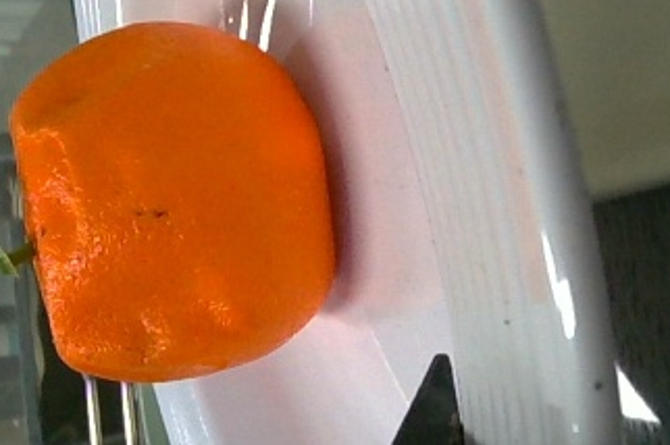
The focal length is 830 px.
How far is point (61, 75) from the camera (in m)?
0.148
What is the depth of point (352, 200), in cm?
16.1
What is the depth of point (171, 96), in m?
0.145
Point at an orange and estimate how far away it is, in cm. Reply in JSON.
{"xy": [167, 148], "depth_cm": 14.2}
